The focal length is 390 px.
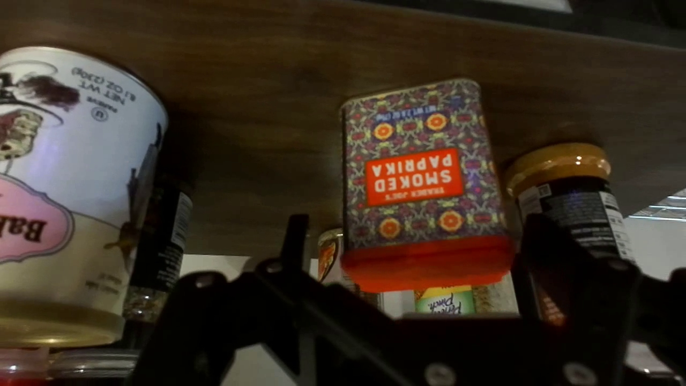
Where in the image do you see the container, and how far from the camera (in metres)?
[425,172], 0.149 metres

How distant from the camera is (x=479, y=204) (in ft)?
0.455

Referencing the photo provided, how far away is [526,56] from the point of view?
0.158 m

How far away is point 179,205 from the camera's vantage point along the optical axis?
235 millimetres

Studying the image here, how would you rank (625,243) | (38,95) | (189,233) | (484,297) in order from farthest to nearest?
(189,233)
(484,297)
(625,243)
(38,95)

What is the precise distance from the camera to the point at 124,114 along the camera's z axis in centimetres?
15.6

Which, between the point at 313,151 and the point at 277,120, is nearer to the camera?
the point at 277,120

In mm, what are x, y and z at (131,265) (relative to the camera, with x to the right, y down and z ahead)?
(-84, 28, 153)

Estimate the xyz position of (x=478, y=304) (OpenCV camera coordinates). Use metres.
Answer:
(0.083, 0.069, 0.246)

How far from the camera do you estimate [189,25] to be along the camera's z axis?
143 mm

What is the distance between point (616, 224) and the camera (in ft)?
0.636

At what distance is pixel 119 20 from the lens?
0.466 ft

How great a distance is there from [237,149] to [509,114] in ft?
0.463

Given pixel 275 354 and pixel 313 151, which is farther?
pixel 313 151

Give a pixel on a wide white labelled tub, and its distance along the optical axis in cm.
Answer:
(75, 183), 13.4 cm

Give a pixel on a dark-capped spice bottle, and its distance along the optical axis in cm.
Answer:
[568, 204], 19.9 cm

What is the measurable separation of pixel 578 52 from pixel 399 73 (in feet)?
0.232

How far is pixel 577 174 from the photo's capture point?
20.5cm

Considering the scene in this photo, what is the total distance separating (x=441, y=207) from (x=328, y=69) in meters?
0.073

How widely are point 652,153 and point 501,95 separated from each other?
0.384 ft
